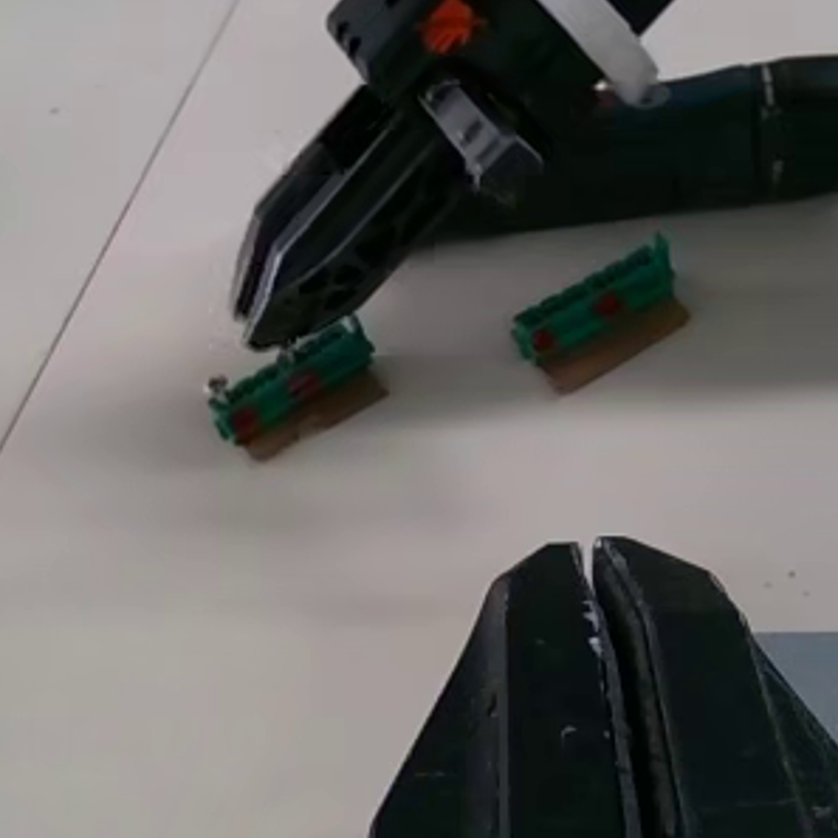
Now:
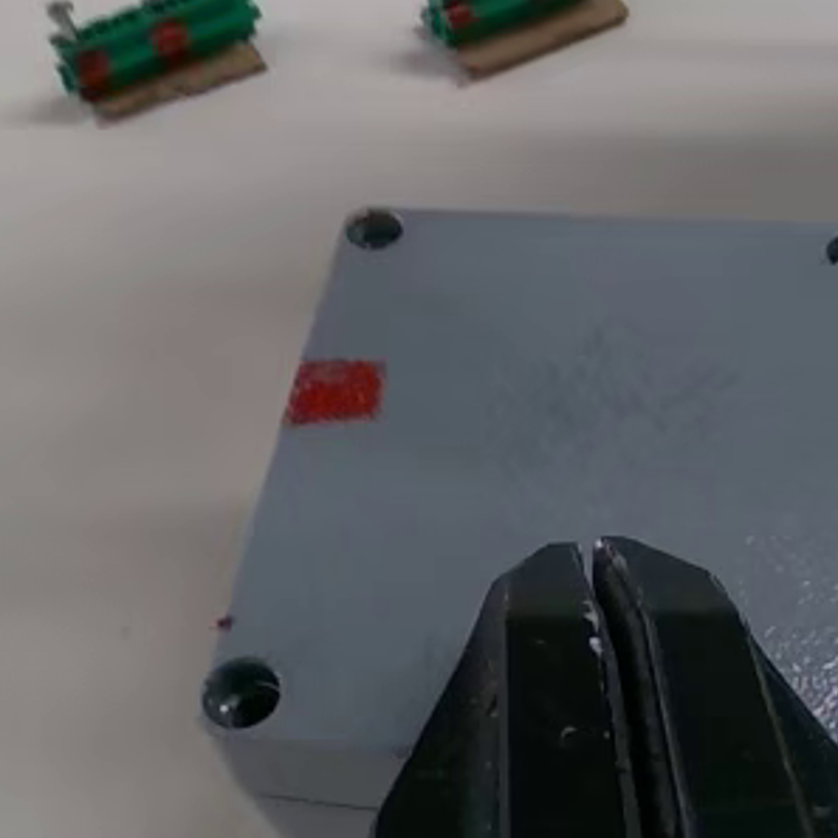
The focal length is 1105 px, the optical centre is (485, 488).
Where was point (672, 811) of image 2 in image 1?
on the gripper
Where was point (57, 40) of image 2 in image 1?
[214, 403]
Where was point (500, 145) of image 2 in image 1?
[591, 459]
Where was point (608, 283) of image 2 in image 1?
hidden
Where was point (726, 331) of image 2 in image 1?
hidden
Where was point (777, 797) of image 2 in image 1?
on the gripper
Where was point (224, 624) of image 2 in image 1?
out of view
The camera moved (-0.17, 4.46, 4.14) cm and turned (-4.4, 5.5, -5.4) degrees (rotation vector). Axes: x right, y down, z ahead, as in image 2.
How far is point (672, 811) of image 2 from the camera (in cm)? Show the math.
In image 1: it moves with the camera, so can't triangulate
Estimated depth ≈ 6.2 cm
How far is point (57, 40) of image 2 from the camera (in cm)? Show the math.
In image 1: (214, 403)
Lens distortion: small
With the camera's turn undone = (214, 403) rotated by (4.4, -5.5, 5.4) degrees = (109, 282)
Disparity in y = 282 - 40 = 242 px
Pixels from centre = 282 - 488 = -206 px
Depth = (focal length * move down - pixels from centre * move ahead) / disparity = (1105 * 4.46 - (-206) * 4.14) / 242 = (4928.3 - (-852.84)) / 242 = 5781.14 / 242 = 23.9 cm
